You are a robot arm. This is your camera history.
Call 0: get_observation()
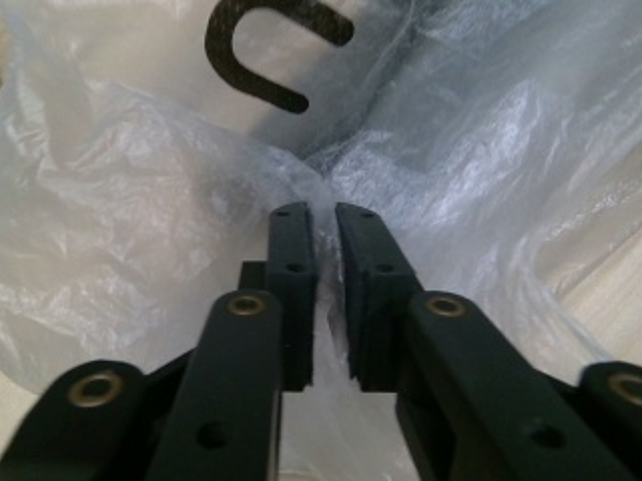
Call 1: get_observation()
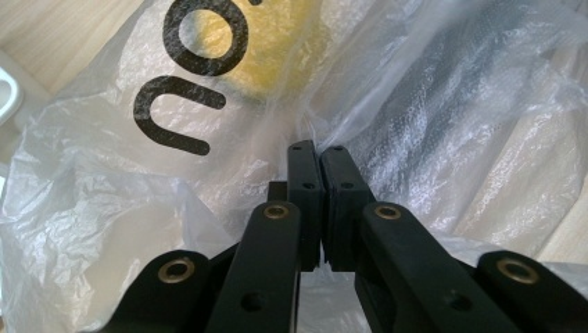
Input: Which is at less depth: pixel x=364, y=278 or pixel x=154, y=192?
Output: pixel x=364, y=278
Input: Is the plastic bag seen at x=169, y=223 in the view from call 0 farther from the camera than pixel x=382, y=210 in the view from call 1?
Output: yes
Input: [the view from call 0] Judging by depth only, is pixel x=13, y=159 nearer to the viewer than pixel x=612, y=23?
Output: yes
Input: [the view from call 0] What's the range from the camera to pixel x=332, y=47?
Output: 16.1 cm
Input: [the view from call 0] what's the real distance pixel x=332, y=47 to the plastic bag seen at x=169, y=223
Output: 8.8 cm
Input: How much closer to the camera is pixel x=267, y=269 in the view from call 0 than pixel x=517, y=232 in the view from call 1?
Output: 6.5 cm
